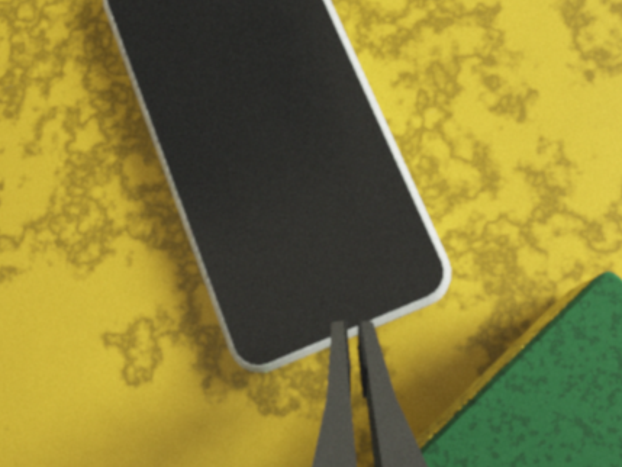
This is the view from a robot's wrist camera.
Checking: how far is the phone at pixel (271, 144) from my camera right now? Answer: 19.9 cm
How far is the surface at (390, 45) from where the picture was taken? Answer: 20.8 cm
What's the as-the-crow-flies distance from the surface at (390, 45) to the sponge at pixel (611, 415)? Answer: 13.3 cm
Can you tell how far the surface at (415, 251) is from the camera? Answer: 18.3 cm
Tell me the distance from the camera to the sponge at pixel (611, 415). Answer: 14.0 cm
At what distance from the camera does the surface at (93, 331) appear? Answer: 20.3 cm
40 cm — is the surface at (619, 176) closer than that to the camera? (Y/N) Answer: Y
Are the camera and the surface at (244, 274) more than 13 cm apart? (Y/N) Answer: Y
